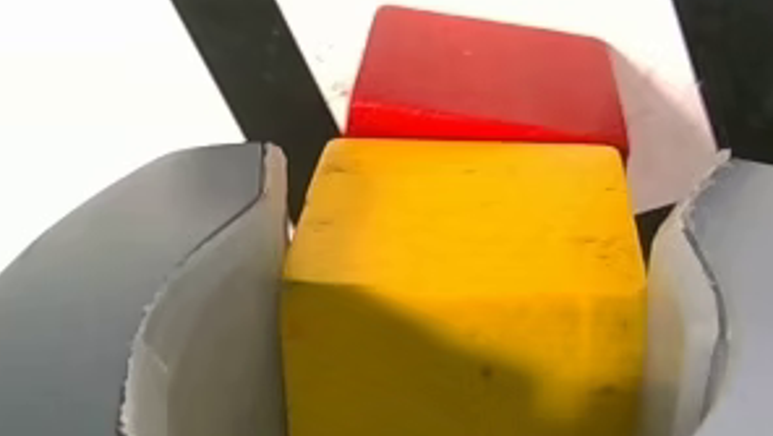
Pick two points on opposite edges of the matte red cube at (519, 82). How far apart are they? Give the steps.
Real size ≈ 3.9 cm
Edges: (360, 70), (616, 90)
Apparent size = √((616 - 360)² + (90 - 70)²) = 257 px
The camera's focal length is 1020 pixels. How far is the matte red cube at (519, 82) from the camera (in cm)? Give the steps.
Depth = focal length × real size / apparent size = 1020 × 3.9 / 257 = 15.5 cm
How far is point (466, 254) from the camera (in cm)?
11.6
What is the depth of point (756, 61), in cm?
17.0
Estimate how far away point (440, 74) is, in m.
0.153
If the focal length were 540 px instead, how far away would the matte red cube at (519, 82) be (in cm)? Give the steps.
Depth = focal length × real size / apparent size = 540 × 3.9 / 257 = 8.2 cm
